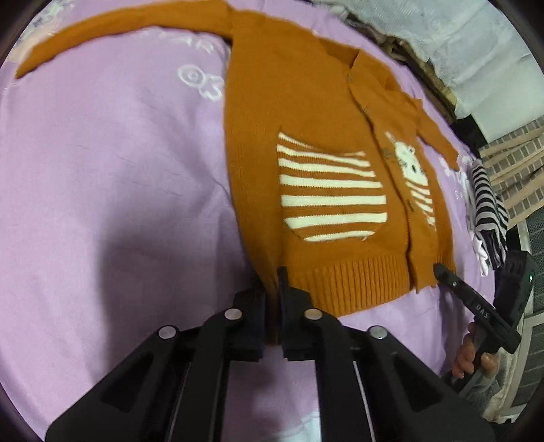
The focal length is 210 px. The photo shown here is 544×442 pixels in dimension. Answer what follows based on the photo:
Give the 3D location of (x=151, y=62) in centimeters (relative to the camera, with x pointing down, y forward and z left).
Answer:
(-12.6, 10.6, 9.3)

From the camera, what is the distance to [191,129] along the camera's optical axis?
0.370 ft

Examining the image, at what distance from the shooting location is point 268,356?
10.0 centimetres

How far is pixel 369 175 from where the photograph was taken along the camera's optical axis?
0.156 meters

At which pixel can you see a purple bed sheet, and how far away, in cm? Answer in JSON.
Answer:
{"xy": [119, 169], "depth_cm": 8.5}

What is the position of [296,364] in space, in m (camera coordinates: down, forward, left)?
(0.086, 0.106, -0.016)

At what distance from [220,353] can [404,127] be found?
1.161ft

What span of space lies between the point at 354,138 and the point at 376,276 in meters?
0.122

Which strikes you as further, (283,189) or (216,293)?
(283,189)

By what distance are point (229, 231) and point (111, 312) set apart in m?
0.075

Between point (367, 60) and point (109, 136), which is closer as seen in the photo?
point (109, 136)

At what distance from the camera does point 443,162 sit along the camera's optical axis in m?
0.333

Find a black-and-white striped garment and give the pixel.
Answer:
[490, 203]

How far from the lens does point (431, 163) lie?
0.949 ft

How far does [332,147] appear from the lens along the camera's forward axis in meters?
0.152

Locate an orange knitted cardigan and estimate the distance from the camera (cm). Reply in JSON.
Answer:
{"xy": [306, 112], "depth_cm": 15.6}

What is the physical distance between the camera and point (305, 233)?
0.124 metres

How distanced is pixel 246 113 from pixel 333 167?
7.3cm

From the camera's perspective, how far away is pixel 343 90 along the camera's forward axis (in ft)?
0.665

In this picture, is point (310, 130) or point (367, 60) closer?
point (310, 130)
